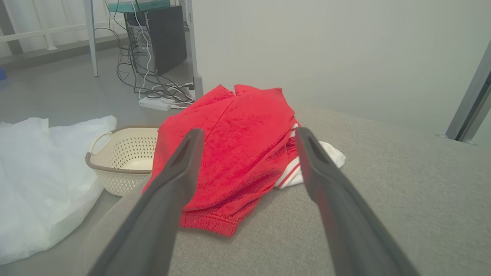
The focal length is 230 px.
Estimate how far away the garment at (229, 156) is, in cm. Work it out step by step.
Physical size ≈ 15.6 cm
Endpoints: (179, 114), (270, 190)
Size in pixels = sqrt((270 - 179)^2 + (190 - 114)^2) = 119 px
Distance = focal length * physical size / size in pixels = 230 * 15.6 / 119 = 30.2 cm
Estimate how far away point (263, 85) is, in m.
0.90
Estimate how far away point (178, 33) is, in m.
1.86
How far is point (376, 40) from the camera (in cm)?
64.7
